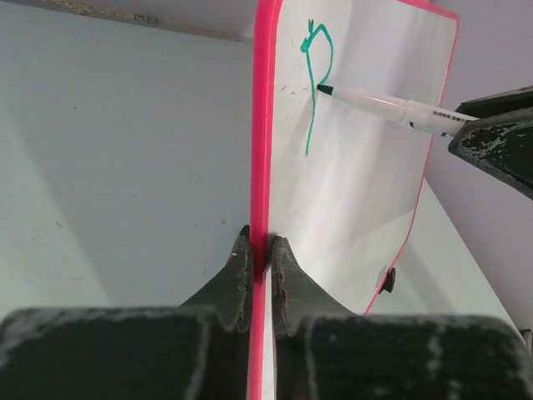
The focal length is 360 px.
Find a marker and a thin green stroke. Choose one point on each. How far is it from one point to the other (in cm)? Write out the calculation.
Marker: pixel (432, 120), depth ≈ 14.1 cm
Thin green stroke: pixel (322, 29), depth ≈ 13.9 cm
Gap across the image ≈ 5.6 cm
Depth gap = 14.1 - 13.9 = 0.2 cm
Distance = √(gap across the image² + depth gap²) = √(5.6² + 0.2²) = 5.6 cm
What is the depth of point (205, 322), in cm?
3.8
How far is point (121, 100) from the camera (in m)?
0.345
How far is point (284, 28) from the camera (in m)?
0.118
